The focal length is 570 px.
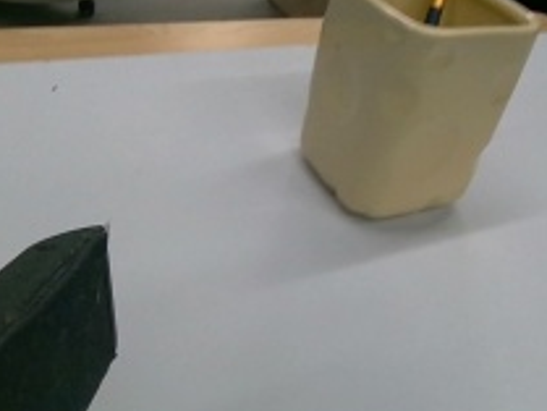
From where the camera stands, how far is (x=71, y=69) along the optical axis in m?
0.378

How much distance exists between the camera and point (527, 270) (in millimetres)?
290

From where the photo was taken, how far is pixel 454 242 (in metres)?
0.300

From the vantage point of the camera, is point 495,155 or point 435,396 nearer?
point 435,396

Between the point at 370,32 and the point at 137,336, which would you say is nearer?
the point at 137,336

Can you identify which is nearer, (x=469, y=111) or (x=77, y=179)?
(x=469, y=111)

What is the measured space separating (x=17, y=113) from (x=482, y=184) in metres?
0.279

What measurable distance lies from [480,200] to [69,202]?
228mm

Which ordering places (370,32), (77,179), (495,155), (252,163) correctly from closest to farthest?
(370,32) < (77,179) < (252,163) < (495,155)

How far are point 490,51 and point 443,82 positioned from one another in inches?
1.00

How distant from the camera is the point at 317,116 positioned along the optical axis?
0.996ft

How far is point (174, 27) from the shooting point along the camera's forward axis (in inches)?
19.63

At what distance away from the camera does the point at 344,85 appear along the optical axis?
275 millimetres

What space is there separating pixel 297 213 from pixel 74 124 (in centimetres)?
14.0

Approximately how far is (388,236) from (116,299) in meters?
0.140

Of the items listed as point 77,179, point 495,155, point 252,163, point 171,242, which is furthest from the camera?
point 495,155

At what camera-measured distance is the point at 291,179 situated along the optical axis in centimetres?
32.1

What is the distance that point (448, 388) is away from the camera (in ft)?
0.747

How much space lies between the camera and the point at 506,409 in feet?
0.732

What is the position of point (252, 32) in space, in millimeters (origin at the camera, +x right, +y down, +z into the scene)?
(-18, -153, 511)

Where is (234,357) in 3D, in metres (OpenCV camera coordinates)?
(-0.015, 0.061, 0.226)

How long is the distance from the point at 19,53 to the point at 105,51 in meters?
0.061

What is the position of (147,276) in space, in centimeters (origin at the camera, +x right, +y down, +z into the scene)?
(-5.5, 3.1, 25.3)
